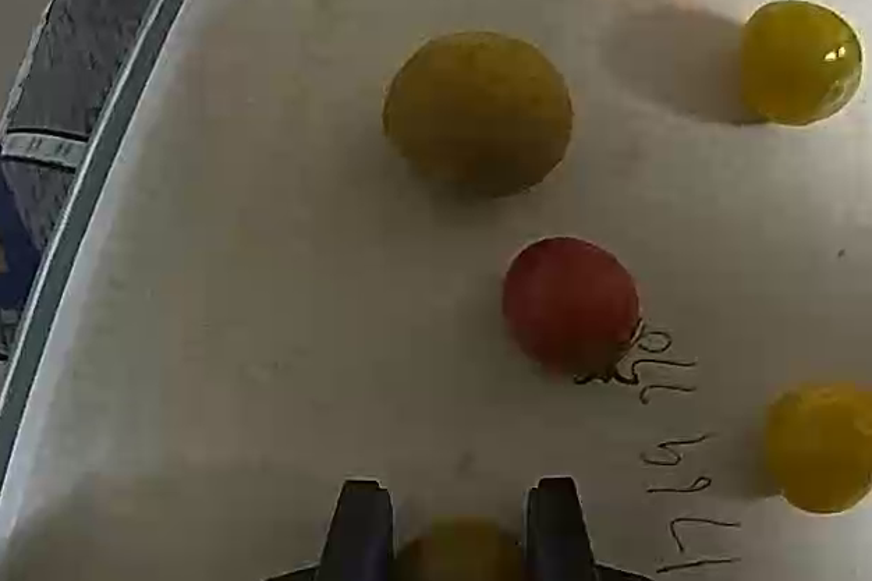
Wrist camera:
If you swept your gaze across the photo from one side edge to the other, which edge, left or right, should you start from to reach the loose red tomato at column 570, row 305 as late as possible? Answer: Left.
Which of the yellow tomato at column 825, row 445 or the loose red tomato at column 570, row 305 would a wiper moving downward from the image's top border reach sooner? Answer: The loose red tomato.
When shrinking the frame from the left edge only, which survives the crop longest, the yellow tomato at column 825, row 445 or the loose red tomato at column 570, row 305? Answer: The yellow tomato.
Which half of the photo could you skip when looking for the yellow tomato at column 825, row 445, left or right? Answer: Left.
